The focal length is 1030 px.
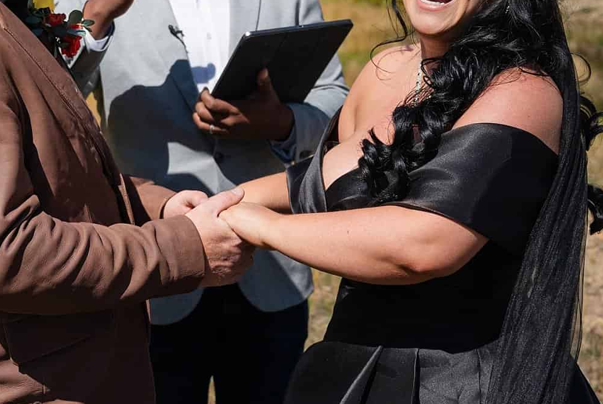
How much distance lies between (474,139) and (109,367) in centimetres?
90

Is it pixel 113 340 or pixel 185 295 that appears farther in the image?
pixel 185 295

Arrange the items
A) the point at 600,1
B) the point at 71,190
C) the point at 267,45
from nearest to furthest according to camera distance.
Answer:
the point at 71,190 → the point at 267,45 → the point at 600,1

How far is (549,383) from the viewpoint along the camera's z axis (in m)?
2.25

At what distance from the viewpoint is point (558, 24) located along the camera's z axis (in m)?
2.29

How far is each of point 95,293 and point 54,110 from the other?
39 cm

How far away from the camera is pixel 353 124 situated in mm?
2647

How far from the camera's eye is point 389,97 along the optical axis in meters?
2.53

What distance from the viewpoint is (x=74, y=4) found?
318 cm

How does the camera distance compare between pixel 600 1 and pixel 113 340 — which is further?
pixel 600 1

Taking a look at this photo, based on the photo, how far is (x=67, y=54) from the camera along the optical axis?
271 centimetres

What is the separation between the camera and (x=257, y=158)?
10.7 feet

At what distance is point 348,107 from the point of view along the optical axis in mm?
2715

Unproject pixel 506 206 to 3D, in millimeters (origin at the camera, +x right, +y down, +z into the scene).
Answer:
(405, 8, 2097)

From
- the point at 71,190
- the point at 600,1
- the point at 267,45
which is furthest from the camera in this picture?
the point at 600,1

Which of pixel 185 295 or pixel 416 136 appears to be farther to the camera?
pixel 185 295

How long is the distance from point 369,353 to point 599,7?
66.8ft

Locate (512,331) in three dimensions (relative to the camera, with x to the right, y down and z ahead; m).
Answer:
(0.44, 0.27, 2.23)

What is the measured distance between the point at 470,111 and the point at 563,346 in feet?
1.80

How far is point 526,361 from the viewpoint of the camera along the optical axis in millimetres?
2226

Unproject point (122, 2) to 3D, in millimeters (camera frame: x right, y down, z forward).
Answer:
(-508, -568, 2893)

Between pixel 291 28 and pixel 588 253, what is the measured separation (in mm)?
4806

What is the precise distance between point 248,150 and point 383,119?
84 cm
